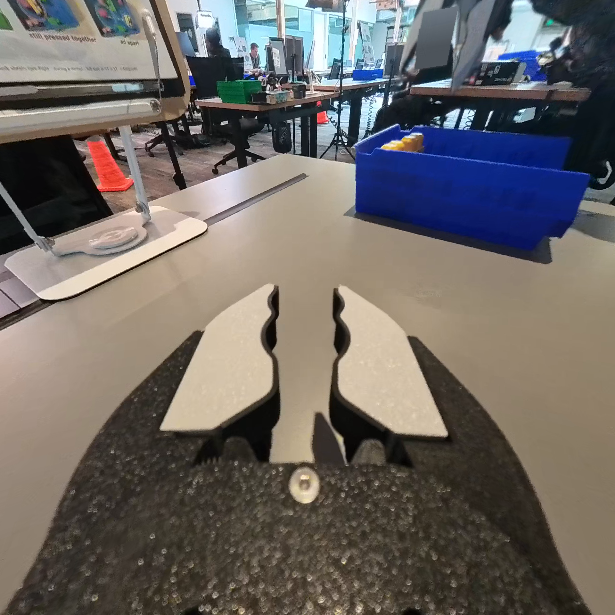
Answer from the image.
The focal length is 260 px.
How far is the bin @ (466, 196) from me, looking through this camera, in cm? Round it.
35 centimetres
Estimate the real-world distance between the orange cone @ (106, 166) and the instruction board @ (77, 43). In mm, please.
3093 millimetres
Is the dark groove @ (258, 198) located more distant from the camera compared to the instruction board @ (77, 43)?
yep
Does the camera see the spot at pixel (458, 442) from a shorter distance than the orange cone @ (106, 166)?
yep
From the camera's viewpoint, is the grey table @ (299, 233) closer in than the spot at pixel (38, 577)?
nope
